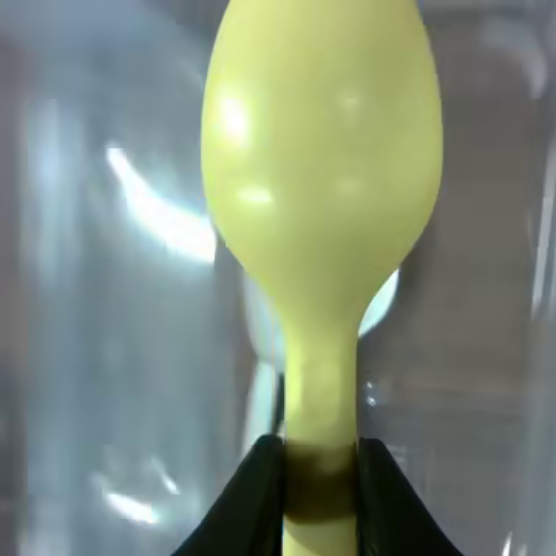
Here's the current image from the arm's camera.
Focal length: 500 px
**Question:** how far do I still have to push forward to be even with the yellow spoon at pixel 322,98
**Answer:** It's 0.8 cm.

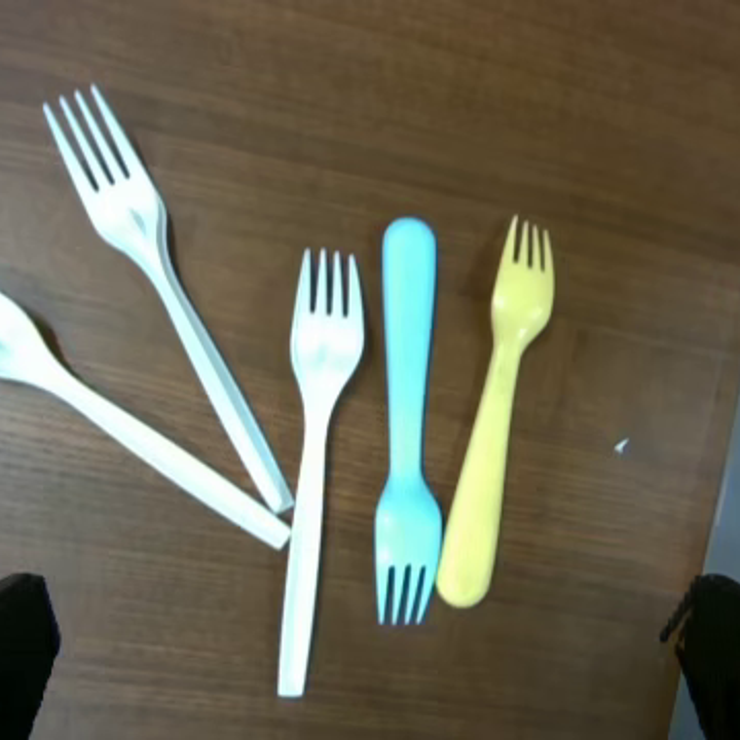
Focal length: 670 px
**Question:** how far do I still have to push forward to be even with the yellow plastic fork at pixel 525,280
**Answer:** It's 18.9 cm.

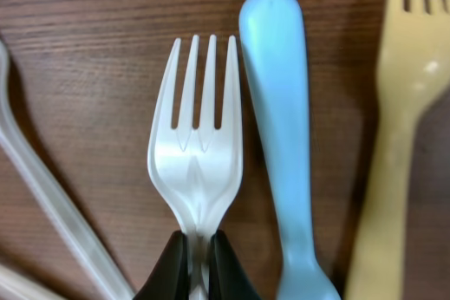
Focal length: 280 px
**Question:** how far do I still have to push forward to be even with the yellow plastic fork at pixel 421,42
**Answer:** It's 2.5 cm.

